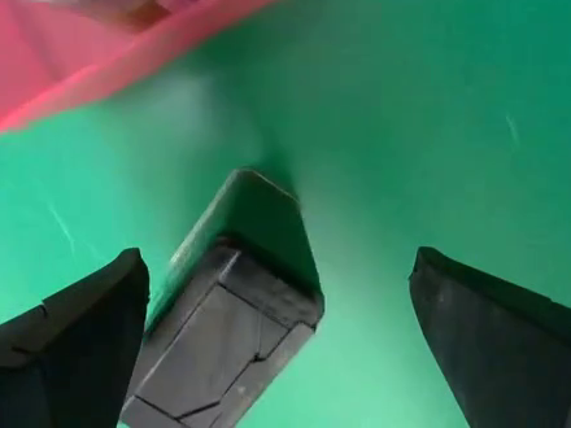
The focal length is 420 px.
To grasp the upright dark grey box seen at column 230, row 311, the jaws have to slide left.
